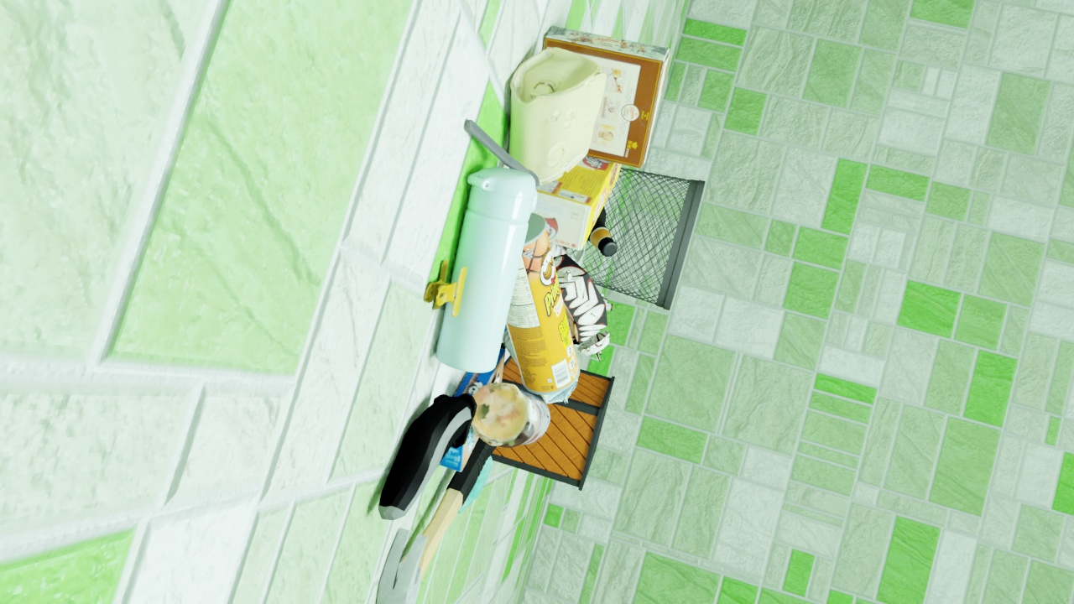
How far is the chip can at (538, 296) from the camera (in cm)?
90.5
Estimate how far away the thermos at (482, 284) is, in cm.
78.6
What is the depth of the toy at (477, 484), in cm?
113.9
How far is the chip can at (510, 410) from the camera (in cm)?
97.9
